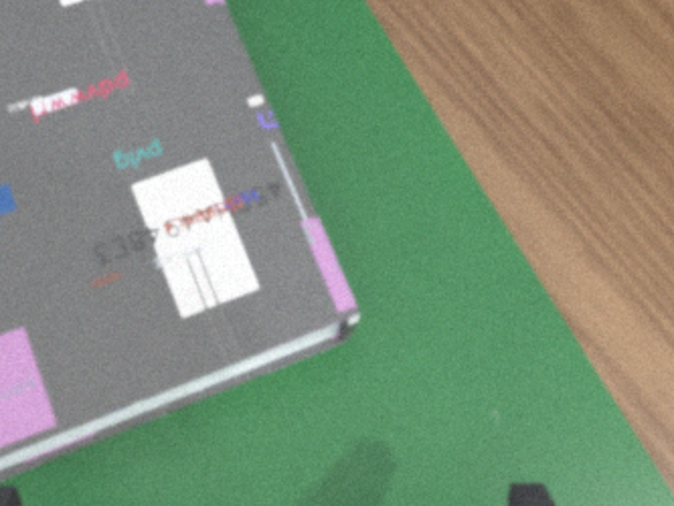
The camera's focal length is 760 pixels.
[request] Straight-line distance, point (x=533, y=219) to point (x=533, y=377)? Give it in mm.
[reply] About 37mm apart.
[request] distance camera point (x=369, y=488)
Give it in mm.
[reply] Point (x=369, y=488) sits about 152mm away.
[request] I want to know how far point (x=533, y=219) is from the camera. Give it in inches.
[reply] Maybe 6.9in.
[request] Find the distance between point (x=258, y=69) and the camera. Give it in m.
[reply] Around 0.179m.
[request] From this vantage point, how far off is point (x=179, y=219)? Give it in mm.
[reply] About 140mm from the camera.
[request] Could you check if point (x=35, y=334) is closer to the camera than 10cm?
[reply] No.
